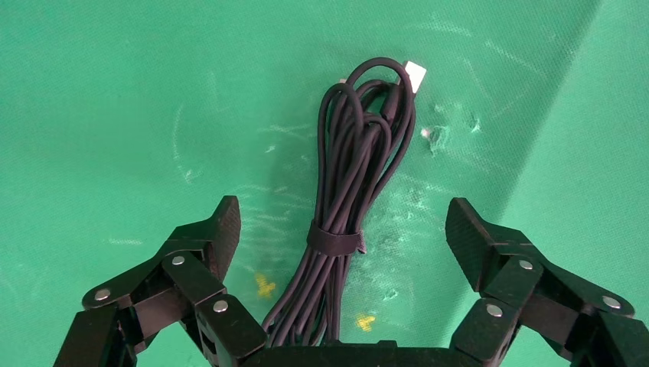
What's the distance between the pale plug seen at column 417, row 74 and the spot at pixel column 281, row 83? Report lengths in millimetres. Answer: Roughly 58 millimeters.
Please compute the straight-line distance between the spot at pixel column 360, row 129 and the spot at pixel column 367, row 119. Report lengths in millimetres. Answer: approx 5 millimeters
Give me the range from the camera to the pale plug seen at column 417, row 74. Report lengths in millimetres. Answer: Approximately 138 millimeters.
Please report the distance between the lens and the spot at pixel column 251, row 69. Report lengths in millimetres. Answer: About 137 millimeters from the camera.
What distance separates the spot at pixel column 281, row 83 from the camera? Report lengths in millimetres. Answer: Close to 139 millimeters.
Compute the depth of the spot at pixel column 329, row 89 in camera coordinates. Report lengths in millimetres. Answer: It's roughly 134 millimeters from the lens.
Depth estimate for the spot at pixel column 375, row 192, please. Report lengths in millimetres. Answer: Somewhere near 141 millimeters.
What depth does the camera see the spot at pixel column 588, row 99 at? Report lengths in millimetres. Answer: Depth: 144 millimeters.
